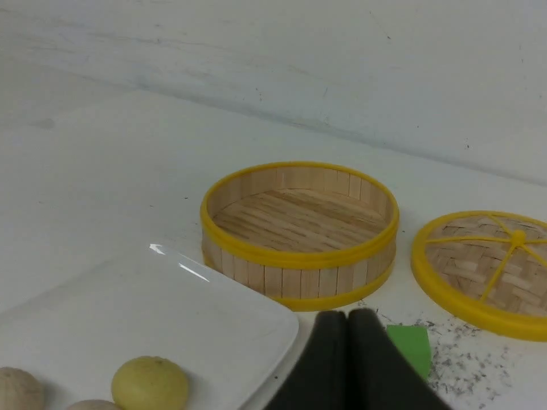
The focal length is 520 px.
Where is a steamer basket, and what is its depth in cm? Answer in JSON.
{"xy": [299, 217], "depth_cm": 62.6}
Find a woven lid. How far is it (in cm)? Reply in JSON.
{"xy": [505, 269], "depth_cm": 53.1}
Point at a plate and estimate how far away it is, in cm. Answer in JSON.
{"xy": [150, 305], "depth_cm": 50.6}
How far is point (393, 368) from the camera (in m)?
0.088
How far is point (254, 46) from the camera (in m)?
0.962
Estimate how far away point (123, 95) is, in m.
1.111
